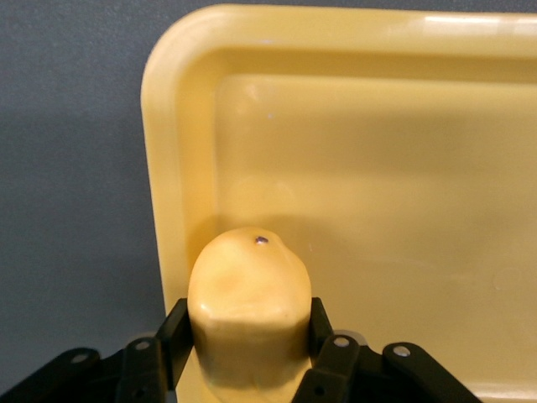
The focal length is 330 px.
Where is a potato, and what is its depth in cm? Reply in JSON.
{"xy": [249, 298], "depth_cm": 12.8}
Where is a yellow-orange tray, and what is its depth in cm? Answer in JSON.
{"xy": [377, 193], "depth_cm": 17.4}
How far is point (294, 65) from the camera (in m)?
0.143
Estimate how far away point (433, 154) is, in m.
0.166
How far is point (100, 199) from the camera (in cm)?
18.1
